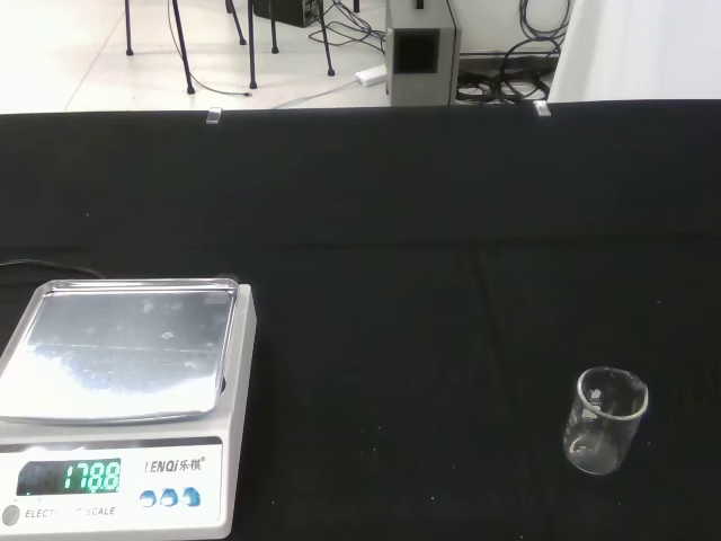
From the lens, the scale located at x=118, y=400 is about 54 centimeters away.
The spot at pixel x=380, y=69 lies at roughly 260 centimeters from the camera.
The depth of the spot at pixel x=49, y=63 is 267 centimeters.
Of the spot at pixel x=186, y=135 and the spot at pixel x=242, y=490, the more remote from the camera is the spot at pixel x=186, y=135.
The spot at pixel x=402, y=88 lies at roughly 229 centimeters from the camera.
